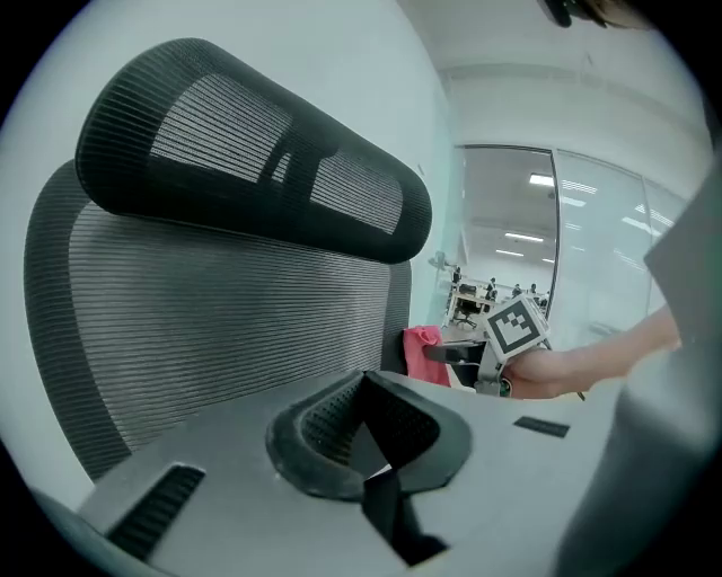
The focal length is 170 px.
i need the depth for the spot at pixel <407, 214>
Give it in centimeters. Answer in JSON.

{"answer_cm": 22.2}

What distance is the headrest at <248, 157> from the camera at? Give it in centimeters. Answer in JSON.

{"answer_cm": 10.4}

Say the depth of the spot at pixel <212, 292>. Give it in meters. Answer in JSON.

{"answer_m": 0.120}

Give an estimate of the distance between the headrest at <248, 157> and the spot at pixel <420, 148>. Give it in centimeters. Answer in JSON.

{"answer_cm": 82.6}

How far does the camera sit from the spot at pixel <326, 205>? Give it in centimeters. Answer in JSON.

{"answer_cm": 17.0}

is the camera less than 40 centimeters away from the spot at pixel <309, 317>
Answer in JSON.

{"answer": true}

